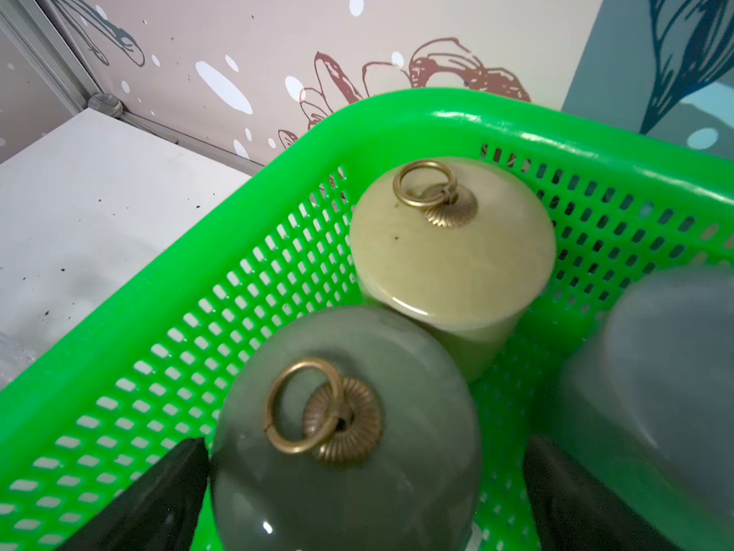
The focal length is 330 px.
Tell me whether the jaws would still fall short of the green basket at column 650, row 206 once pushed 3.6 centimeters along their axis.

yes

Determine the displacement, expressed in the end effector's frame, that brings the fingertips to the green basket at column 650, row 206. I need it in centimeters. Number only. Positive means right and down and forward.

(12.1, -4.5, 7.5)

